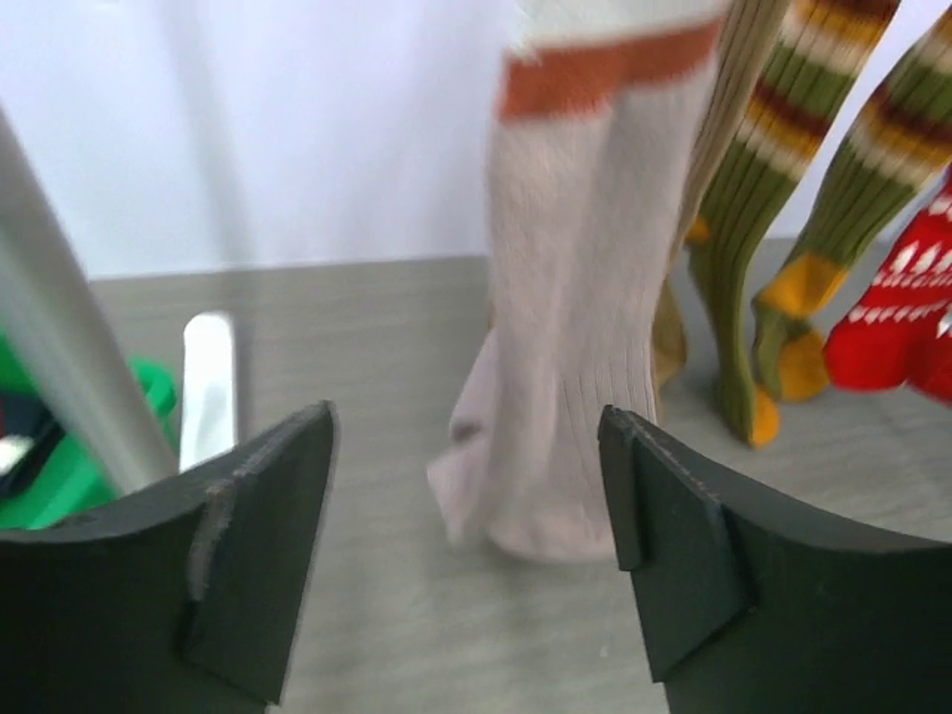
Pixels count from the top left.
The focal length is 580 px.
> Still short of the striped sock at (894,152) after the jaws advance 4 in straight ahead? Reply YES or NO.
YES.
